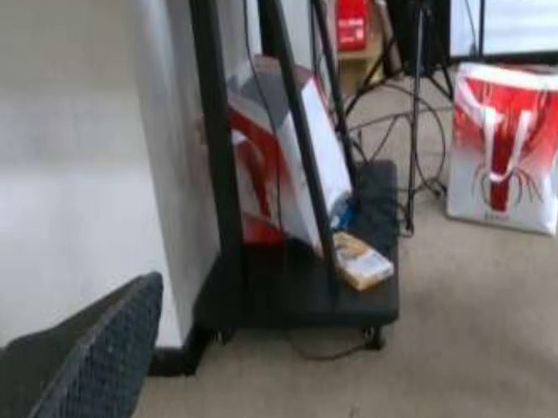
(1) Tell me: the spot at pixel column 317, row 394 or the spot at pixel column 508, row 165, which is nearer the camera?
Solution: Closer: the spot at pixel column 317, row 394
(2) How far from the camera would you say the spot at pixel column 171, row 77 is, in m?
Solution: I'd say 1.064 metres.
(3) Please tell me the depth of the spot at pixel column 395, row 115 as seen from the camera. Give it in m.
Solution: I'd say 2.232 metres.
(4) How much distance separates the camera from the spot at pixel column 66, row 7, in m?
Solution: Estimated at 0.911 metres.
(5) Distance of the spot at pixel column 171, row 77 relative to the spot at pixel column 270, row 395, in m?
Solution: 0.485 metres
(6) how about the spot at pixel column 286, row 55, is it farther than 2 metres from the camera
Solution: No.
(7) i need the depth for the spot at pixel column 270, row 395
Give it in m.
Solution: It's about 1.012 metres away.
